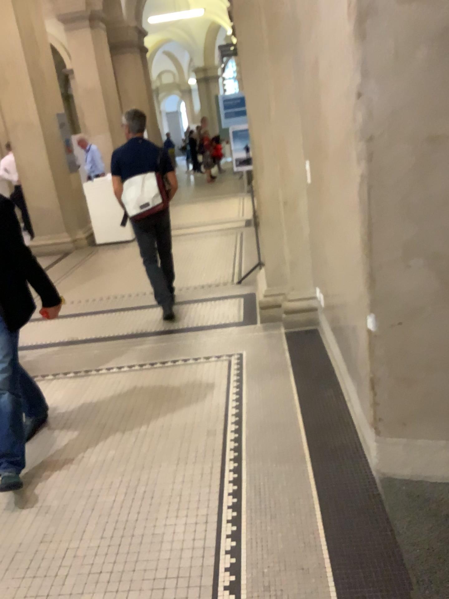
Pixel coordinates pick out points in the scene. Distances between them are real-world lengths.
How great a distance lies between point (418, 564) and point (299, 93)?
2410 millimetres

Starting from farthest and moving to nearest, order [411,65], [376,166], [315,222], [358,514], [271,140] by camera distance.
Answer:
[271,140] → [315,222] → [358,514] → [376,166] → [411,65]

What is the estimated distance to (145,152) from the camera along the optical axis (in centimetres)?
417

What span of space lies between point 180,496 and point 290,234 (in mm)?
2203

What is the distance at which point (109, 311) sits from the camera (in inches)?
188

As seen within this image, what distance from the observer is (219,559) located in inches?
73.7

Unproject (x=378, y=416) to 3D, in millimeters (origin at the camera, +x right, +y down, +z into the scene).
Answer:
(644, 498, 2104)

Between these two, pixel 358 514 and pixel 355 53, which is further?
pixel 358 514

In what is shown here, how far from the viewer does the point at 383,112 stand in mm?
1703

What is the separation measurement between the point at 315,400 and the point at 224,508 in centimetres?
92

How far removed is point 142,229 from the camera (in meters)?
4.35

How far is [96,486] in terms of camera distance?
2367 mm

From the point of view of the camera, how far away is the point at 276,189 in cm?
377

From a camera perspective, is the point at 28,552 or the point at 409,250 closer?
the point at 409,250

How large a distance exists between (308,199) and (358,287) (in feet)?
5.35

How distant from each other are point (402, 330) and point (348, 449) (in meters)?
0.74

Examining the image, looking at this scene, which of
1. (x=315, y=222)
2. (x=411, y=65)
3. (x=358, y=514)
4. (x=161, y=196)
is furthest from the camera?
(x=161, y=196)

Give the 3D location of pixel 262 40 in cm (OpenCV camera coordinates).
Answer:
(24, -172, 335)

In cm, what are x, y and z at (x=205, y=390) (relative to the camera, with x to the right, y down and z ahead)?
(-12, 58, 310)

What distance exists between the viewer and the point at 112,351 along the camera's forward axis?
3891 mm

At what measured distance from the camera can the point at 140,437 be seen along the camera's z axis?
8.89 feet

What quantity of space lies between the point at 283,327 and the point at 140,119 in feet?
6.97

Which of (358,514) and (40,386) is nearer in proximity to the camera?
(358,514)
